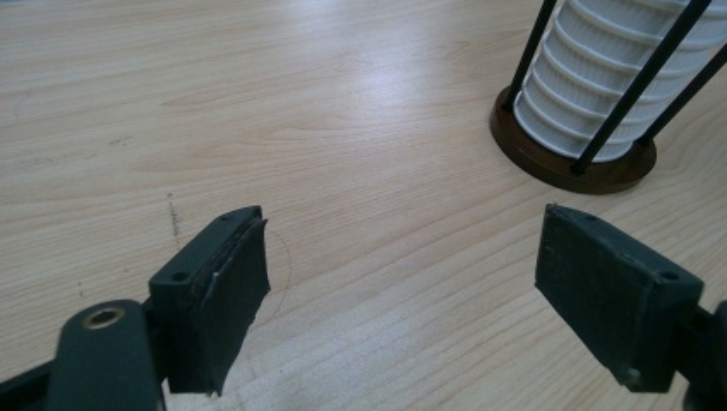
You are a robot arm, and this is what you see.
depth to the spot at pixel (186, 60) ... 27.7 cm
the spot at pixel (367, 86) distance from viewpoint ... 27.6 cm
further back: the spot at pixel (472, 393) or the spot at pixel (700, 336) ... the spot at pixel (472, 393)
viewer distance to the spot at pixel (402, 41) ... 32.1 cm
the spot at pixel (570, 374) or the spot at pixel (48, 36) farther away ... the spot at pixel (48, 36)
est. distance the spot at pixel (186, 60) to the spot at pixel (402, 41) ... 17.5 cm
